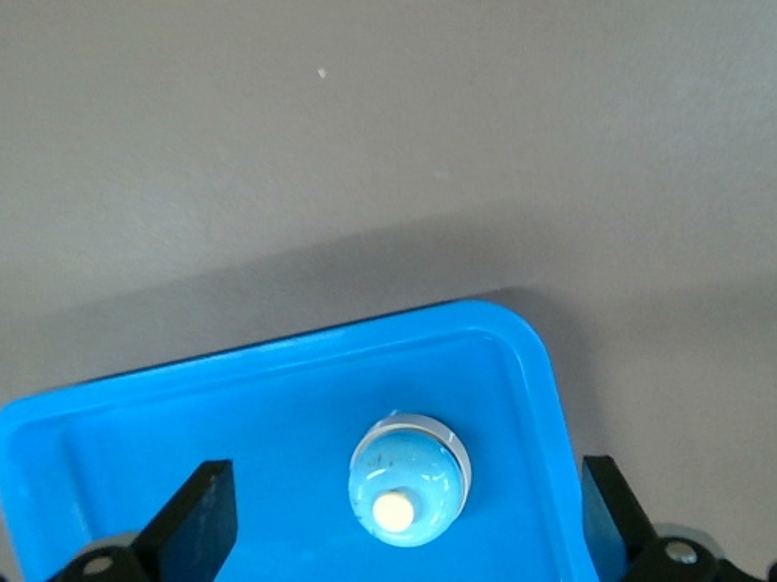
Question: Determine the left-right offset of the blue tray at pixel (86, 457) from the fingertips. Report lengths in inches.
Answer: Left by 8.3 inches

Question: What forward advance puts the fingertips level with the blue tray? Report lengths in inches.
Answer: About 7.5 inches

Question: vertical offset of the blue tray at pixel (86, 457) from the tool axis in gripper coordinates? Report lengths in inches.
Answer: Down by 3.5 inches

